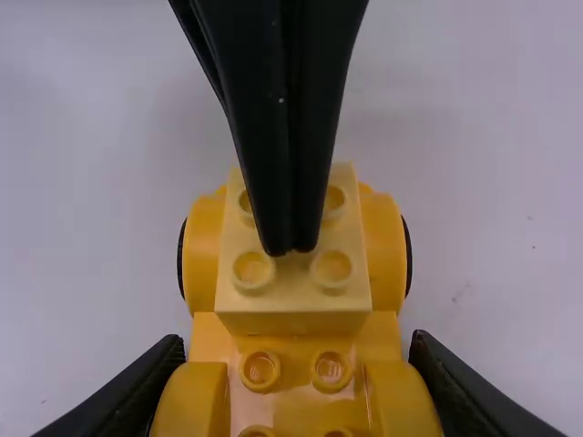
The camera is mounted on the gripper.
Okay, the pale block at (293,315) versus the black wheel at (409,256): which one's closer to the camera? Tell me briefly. The pale block sits closer.
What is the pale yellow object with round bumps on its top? It is a toy building block with studs.
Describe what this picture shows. A dark gripper reaches down over a yellow and orange assembly of toy building blocks with dark wheel-like parts on a pale surface.
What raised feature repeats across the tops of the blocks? Round studs
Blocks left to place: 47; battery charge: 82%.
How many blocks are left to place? 47 blocks
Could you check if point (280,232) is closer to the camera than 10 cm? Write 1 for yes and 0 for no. 1
